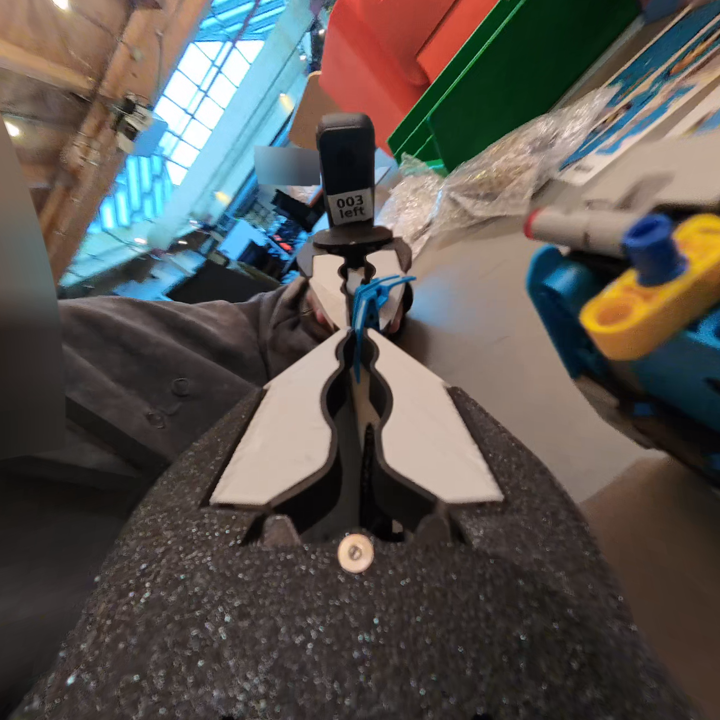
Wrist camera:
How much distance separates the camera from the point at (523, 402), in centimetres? About 17.4cm.
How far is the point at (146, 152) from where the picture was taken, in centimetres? About 375.6cm.
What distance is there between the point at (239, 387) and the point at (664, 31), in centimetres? About 54.2cm.
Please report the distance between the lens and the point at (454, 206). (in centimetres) About 32.6cm.
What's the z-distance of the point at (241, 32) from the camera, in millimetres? About 4661mm.
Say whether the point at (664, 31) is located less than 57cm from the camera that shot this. Yes.
